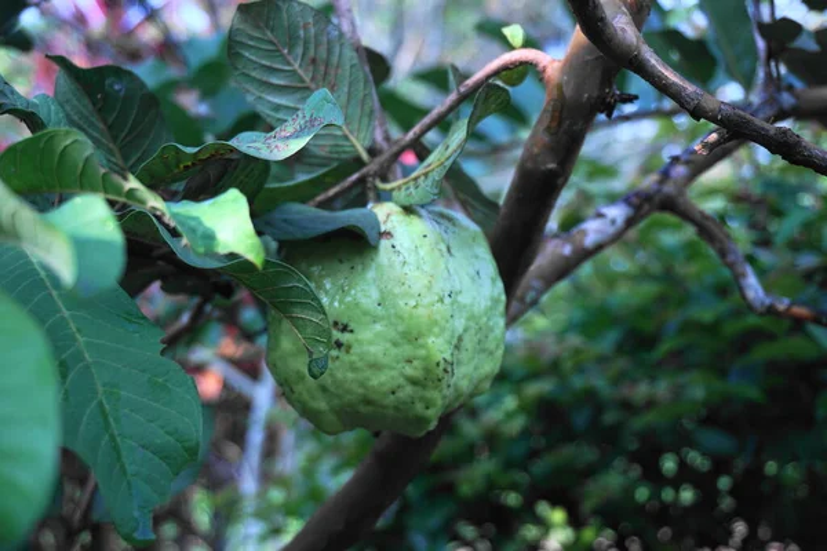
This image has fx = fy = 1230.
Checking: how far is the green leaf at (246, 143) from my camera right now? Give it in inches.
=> It's 17.2 inches away.
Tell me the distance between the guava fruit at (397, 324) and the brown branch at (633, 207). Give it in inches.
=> Approximately 9.2 inches.
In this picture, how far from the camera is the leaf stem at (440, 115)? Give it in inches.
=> 20.3 inches.
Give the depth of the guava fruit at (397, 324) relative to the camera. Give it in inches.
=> 18.6 inches or so.
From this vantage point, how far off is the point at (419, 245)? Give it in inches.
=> Roughly 19.2 inches.
